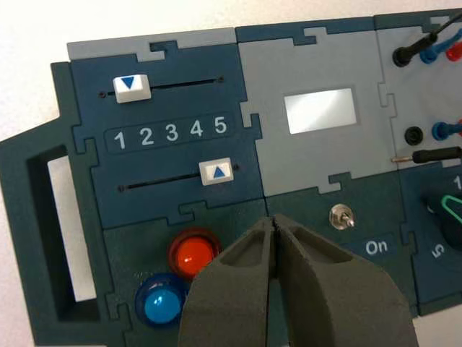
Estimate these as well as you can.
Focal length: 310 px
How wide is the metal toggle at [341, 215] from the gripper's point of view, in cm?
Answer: About 1.7 centimetres.
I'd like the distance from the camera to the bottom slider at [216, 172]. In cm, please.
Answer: About 17.9 centimetres.
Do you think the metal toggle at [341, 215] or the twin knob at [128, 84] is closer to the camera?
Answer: The twin knob is closer to the camera.
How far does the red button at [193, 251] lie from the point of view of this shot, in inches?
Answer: 7.2 inches from the camera.
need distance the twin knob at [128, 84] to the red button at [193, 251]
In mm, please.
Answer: Somewhere around 100 millimetres.
